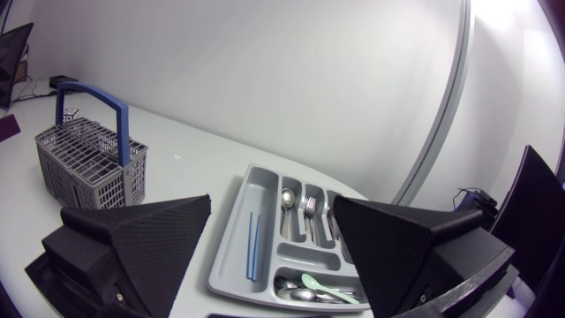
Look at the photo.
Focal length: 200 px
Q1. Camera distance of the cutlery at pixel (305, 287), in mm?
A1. Close to 264 mm.

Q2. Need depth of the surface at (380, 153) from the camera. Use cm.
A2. Depth: 81.7 cm.

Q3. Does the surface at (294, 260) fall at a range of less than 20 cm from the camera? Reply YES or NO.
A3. NO

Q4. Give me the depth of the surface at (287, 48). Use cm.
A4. It's 67.8 cm away.

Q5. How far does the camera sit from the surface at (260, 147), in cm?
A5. About 82.2 cm from the camera.

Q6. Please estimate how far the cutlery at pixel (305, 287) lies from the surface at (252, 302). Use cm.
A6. ~8.8 cm

